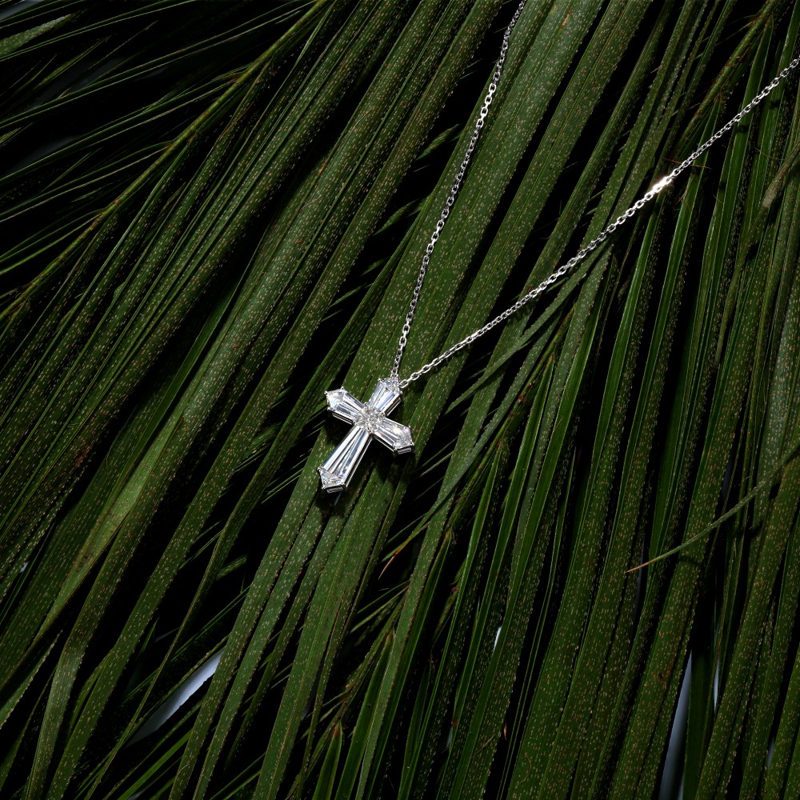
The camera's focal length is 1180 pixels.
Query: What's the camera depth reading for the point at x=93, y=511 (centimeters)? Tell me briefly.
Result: 18.9 cm, roughly.
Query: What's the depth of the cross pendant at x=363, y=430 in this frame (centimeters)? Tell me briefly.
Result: Maybe 18.4 cm.
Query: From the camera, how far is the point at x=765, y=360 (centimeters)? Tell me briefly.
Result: Around 18.7 cm.
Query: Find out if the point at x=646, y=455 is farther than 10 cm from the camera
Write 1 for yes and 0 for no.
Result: 1
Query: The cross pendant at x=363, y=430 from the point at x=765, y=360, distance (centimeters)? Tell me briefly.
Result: Roughly 6.5 cm.
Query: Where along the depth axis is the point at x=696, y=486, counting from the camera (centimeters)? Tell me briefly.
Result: Approximately 18.3 cm.
